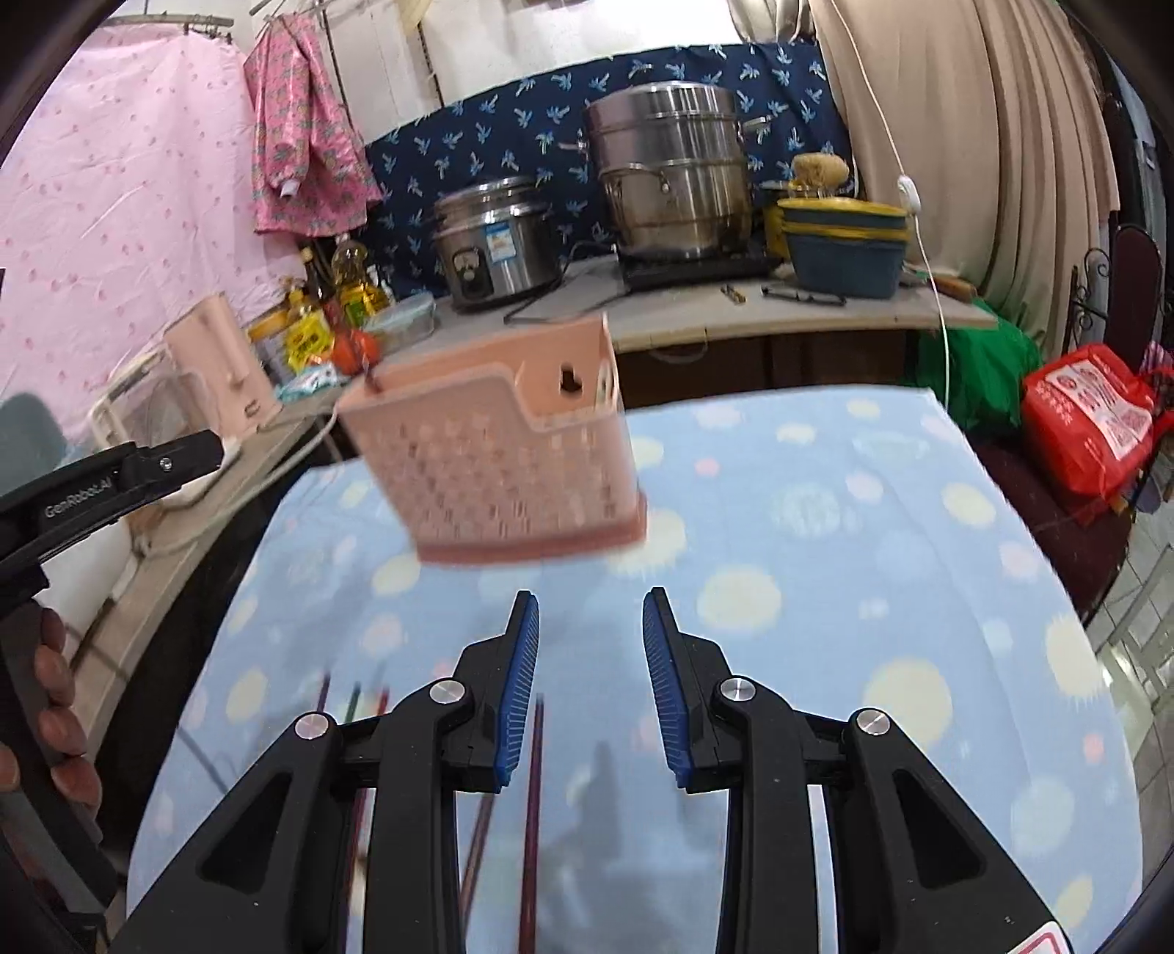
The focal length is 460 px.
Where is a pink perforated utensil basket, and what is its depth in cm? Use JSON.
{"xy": [499, 448], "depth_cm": 26.6}
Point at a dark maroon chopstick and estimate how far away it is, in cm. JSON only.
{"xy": [532, 859], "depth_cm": 16.0}
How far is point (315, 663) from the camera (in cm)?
28.3
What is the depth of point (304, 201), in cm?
79.1
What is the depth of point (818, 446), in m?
0.35
